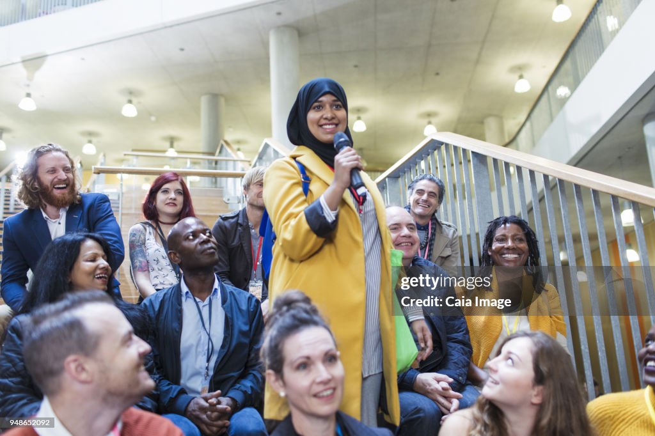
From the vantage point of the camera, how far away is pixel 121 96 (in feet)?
39.4

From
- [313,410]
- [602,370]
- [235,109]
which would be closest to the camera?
[313,410]

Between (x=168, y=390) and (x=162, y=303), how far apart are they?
40 cm

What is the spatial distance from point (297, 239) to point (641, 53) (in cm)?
644

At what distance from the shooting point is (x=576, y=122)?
868 centimetres

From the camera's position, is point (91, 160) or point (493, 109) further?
point (91, 160)

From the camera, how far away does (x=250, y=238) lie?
3.19 meters

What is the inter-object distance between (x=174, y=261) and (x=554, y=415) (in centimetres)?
175

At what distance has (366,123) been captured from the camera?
46.9 feet

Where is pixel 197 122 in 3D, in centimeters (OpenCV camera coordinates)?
(-329, -242, 1391)

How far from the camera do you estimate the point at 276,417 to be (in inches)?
69.1

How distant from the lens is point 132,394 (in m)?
1.46

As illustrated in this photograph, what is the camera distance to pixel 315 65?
1072 cm

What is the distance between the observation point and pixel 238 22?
29.7 ft

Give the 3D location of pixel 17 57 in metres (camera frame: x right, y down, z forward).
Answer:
(-5.62, -2.91, 9.97)

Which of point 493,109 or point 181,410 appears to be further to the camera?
point 493,109

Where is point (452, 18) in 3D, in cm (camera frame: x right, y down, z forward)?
(208, -331, 915)

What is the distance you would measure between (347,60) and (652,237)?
244 inches

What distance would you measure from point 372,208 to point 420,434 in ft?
3.04

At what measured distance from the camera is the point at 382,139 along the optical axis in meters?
15.6

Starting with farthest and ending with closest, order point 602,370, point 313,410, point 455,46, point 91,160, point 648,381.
point 91,160 → point 455,46 → point 602,370 → point 648,381 → point 313,410

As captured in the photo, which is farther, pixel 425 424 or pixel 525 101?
pixel 525 101

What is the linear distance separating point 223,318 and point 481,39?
9019 mm
